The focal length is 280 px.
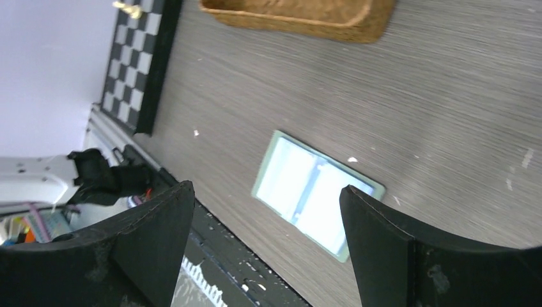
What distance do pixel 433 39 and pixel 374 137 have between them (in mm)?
113

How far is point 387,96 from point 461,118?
0.243ft

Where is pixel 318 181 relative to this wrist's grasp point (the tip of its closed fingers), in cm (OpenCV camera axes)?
(6.0, 1.7, 19.4)

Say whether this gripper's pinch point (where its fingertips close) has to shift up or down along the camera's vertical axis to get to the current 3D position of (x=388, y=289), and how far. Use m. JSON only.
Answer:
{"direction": "down", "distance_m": 0.026}

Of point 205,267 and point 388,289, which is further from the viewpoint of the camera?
point 205,267

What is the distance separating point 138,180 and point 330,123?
1.281 ft

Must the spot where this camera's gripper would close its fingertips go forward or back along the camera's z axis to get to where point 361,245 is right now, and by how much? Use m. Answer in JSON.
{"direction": "back", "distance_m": 0.037}

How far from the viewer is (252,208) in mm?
413

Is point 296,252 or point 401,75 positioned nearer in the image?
point 401,75

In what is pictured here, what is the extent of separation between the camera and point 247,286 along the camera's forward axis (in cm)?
42.0

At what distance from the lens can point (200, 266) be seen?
47.5cm

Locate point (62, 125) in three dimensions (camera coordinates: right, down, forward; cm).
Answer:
(-51.9, -7.2, 67.7)

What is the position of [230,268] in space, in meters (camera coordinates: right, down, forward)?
(-0.067, 0.182, 0.440)

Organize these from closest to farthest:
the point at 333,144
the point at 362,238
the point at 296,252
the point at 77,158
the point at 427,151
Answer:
the point at 362,238 → the point at 427,151 → the point at 333,144 → the point at 296,252 → the point at 77,158

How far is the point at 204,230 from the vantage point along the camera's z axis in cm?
47.5

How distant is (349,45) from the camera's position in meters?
0.33

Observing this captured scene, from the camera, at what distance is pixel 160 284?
4.02 inches

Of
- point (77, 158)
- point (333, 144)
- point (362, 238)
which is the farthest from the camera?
point (77, 158)

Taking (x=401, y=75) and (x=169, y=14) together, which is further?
(x=169, y=14)

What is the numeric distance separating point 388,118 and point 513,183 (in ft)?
0.41

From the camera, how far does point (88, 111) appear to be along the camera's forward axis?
2.301 feet

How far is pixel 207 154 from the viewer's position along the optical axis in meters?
0.47

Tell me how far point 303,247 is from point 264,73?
24.6 cm

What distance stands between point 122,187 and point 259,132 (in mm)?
290

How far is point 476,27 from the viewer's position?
25.5 centimetres

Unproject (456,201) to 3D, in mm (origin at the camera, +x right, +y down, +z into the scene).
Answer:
(178, 45, 266)

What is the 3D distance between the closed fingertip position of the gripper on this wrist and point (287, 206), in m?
0.23
